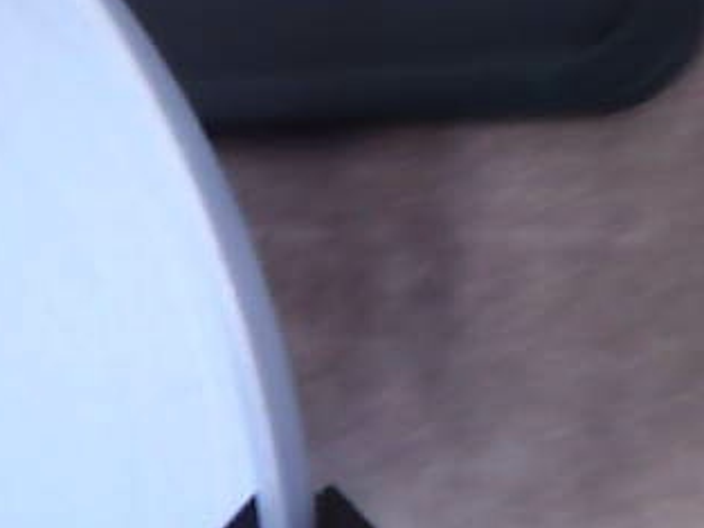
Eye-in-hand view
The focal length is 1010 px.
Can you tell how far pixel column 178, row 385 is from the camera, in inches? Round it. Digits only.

5

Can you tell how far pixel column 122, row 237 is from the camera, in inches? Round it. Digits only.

5

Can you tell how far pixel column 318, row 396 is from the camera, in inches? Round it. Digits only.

9

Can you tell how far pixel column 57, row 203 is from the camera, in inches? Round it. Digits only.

5

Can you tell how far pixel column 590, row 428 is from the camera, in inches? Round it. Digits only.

8

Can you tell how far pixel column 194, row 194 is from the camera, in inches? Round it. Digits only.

4

